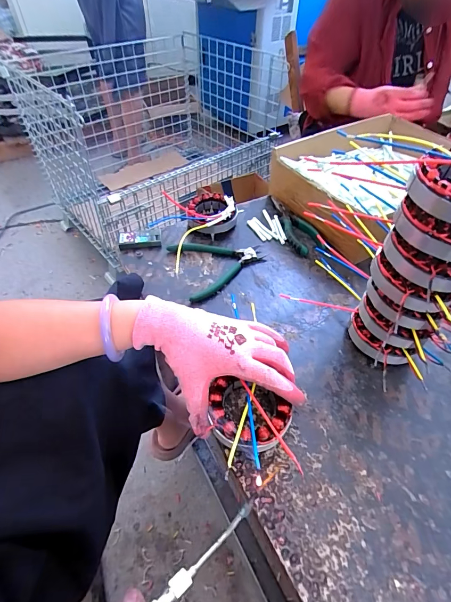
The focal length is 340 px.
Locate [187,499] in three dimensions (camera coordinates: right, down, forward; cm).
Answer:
(-8.9, 47.1, 80.6)

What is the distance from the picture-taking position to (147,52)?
4.841 feet

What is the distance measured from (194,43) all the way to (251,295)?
4.834ft

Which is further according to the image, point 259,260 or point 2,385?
point 259,260

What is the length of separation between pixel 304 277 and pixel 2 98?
2056 millimetres

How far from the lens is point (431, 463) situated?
1.106ft

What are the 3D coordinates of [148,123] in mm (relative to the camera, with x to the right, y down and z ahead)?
(-403, -926, 1741)

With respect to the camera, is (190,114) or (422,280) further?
(190,114)

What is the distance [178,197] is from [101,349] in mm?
898

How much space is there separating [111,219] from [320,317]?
2.627ft

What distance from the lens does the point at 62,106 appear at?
105.2 cm

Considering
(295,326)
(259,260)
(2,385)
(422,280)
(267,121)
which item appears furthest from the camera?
(267,121)

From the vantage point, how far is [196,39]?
1.422 meters

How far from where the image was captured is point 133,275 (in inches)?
18.48

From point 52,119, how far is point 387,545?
1.355 m

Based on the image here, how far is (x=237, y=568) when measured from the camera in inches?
28.20

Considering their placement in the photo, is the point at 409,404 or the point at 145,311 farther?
the point at 409,404

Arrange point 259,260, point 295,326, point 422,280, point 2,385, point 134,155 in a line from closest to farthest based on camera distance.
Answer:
point 422,280 → point 2,385 → point 295,326 → point 259,260 → point 134,155

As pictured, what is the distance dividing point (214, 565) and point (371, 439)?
0.584 meters

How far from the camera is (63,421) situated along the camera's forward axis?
0.367m

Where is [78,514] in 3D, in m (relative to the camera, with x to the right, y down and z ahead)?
(-0.159, 0.232, 0.370)

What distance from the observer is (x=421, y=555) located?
289 mm

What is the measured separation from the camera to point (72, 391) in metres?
0.367
